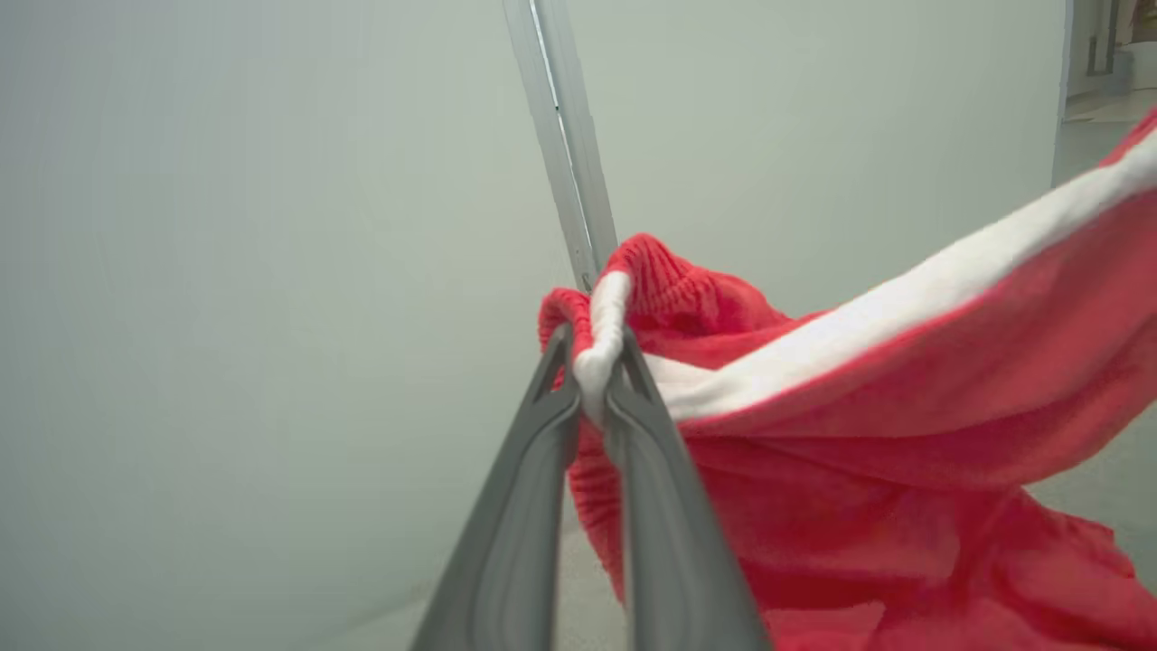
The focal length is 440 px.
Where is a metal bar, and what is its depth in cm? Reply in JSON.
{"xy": [580, 152], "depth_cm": 58.6}
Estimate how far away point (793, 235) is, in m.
0.72
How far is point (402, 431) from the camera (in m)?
0.62
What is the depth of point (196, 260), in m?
0.49
